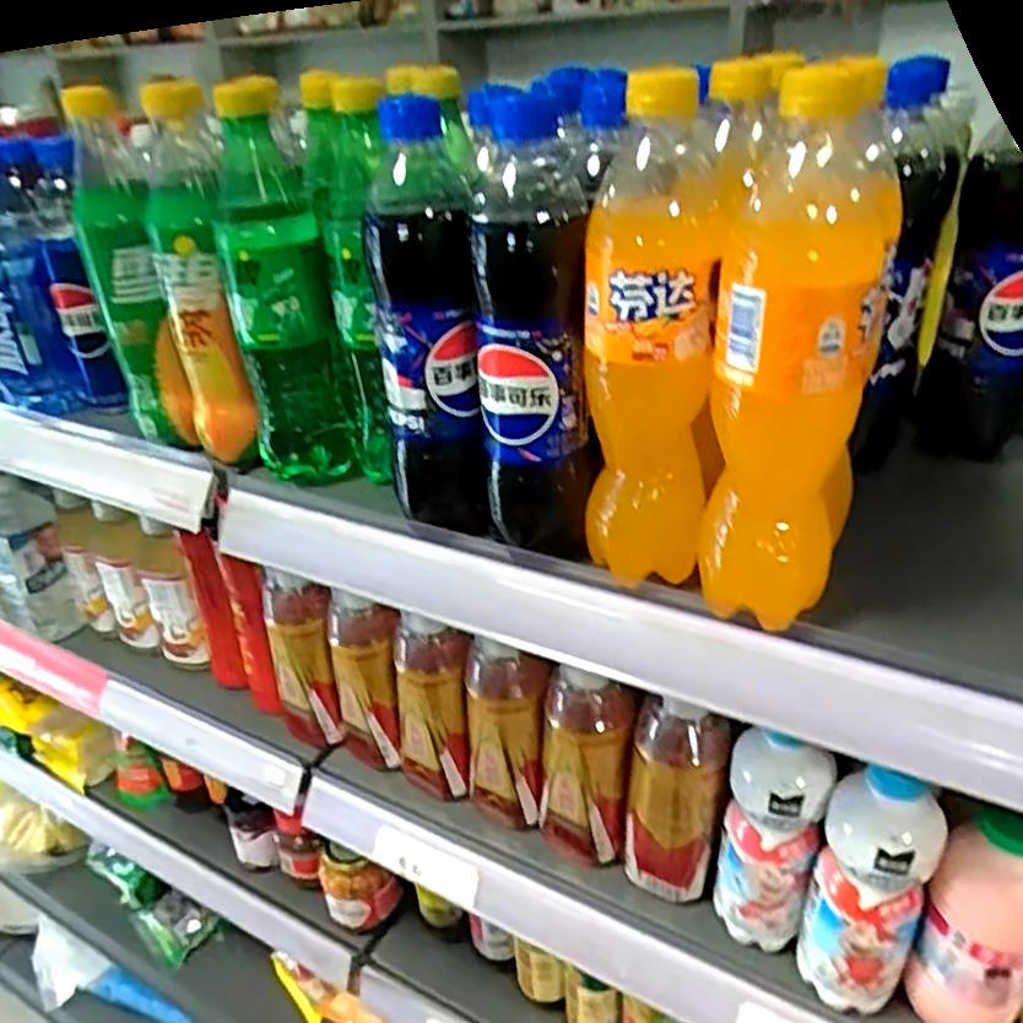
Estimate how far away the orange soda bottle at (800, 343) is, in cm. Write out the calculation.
Edge pixels: (863, 58), (763, 628)
Real size ≈ 25.5 cm
Size in pixels = √((863 - 763)² + (628 - 58)²) = 579 px
Focal length ≈ 810 px
Depth = focal length · real size / size in pixels = 810 · 25.5 / 579 = 35.7 cm
